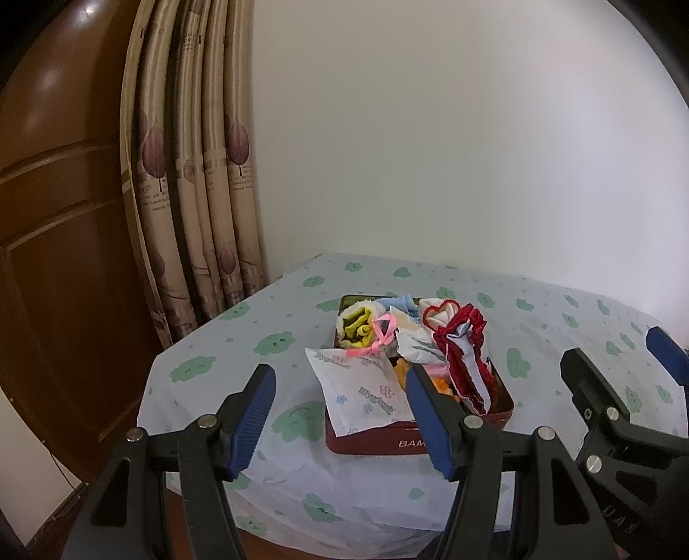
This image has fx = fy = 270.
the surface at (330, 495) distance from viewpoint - 18.7cm
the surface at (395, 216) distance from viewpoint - 67.8cm
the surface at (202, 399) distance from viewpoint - 27.2cm
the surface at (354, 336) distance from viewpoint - 31.0cm
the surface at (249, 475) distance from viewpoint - 20.1cm
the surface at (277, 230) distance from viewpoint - 85.2cm
